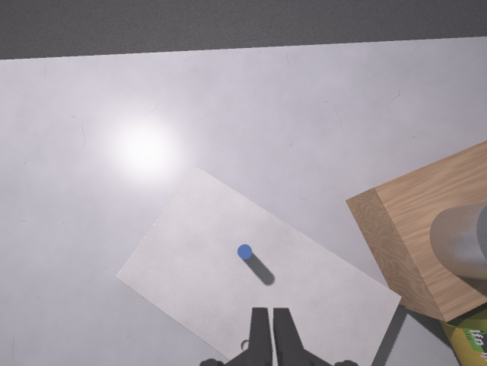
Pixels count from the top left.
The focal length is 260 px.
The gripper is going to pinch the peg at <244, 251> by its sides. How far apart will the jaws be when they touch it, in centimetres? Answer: 0.9 centimetres.
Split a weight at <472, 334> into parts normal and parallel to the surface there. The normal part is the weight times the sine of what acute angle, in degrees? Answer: 24°.
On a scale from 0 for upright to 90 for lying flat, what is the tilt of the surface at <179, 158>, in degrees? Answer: 90°.
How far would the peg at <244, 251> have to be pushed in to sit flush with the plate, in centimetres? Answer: 3.3 centimetres.
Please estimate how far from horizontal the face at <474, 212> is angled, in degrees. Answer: 89°.
